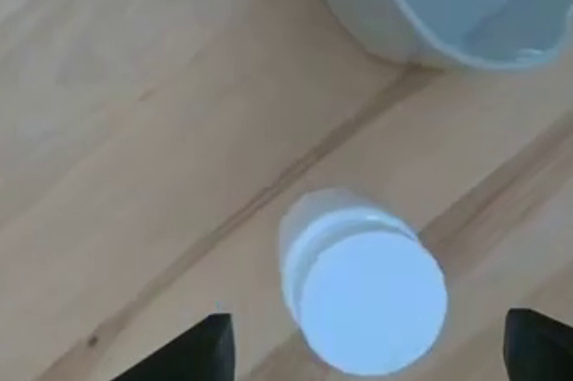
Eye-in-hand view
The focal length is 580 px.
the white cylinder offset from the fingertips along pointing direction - 2.5cm
